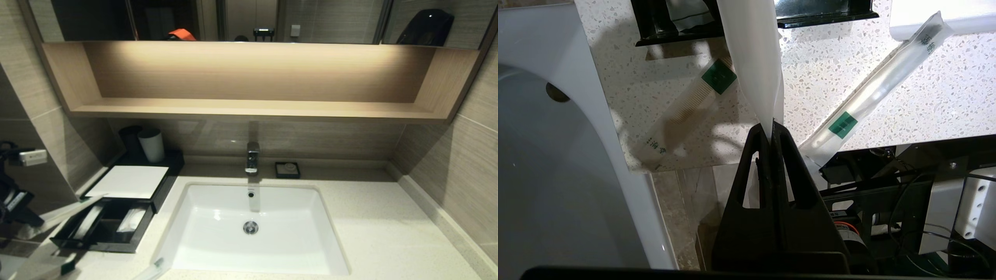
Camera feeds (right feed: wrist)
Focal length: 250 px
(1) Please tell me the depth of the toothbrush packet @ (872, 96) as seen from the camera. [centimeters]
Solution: Close to 28.1 cm.
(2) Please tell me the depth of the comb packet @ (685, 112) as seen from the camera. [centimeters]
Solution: Close to 28.8 cm.
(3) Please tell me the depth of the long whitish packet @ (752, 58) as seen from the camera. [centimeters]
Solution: Close to 11.0 cm.
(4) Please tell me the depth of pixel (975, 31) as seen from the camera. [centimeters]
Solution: Close to 27.0 cm.
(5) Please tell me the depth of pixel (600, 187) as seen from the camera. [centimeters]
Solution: Close to 104.8 cm.
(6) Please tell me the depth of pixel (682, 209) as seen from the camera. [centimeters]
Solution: Close to 65.1 cm.
